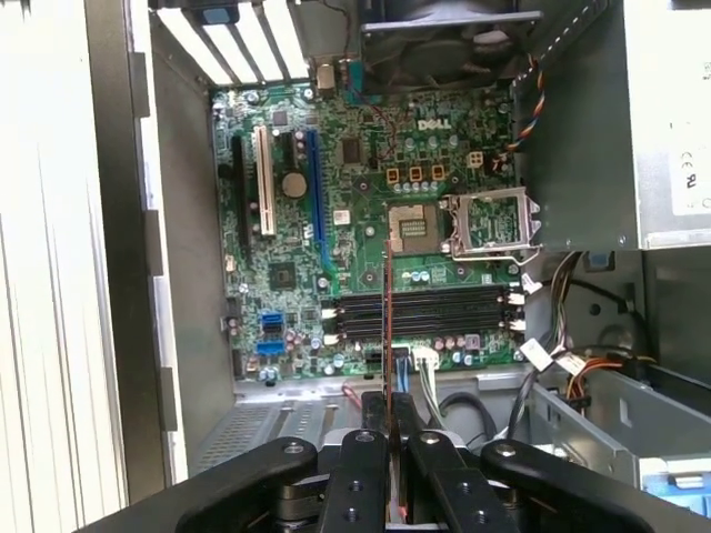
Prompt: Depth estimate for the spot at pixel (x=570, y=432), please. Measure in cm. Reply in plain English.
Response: The range from the camera to the spot at pixel (x=570, y=432) is 29 cm.

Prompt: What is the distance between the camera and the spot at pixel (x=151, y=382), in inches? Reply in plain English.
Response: The spot at pixel (x=151, y=382) lies at roughly 8 in from the camera.

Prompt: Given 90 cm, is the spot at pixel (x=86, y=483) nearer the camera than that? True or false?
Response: true

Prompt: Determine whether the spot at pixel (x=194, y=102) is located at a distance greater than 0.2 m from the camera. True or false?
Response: true

